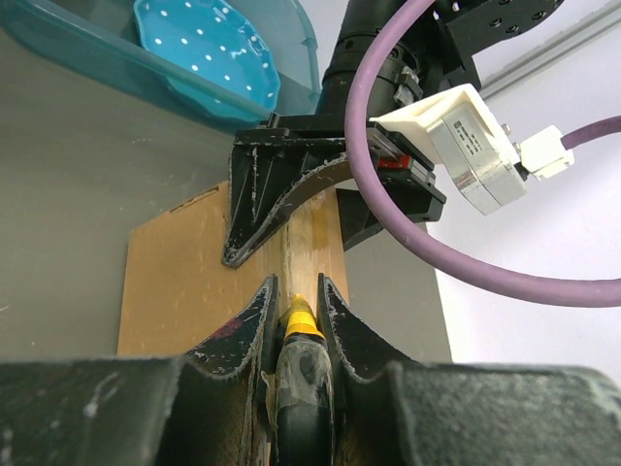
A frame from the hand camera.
depth diff point (x=11, y=256) - point (x=479, y=151) = 4.6 inches
range point (x=303, y=189) to point (x=30, y=278) = 9.3 inches
point (x=328, y=353)/point (x=303, y=189) farther from lens = point (x=303, y=189)
point (x=30, y=278) observed depth = 11.5 inches
